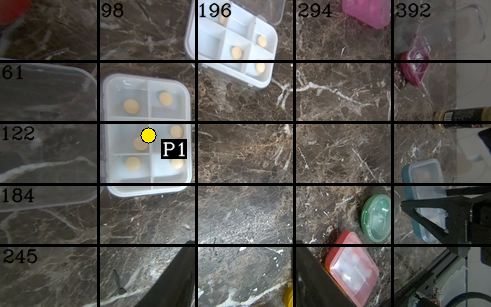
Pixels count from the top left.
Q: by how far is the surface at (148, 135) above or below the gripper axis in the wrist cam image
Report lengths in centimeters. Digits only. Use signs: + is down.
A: -3.3
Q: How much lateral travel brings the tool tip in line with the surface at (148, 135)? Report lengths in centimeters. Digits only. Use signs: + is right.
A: -8.3
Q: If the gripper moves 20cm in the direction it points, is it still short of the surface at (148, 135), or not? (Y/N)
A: N
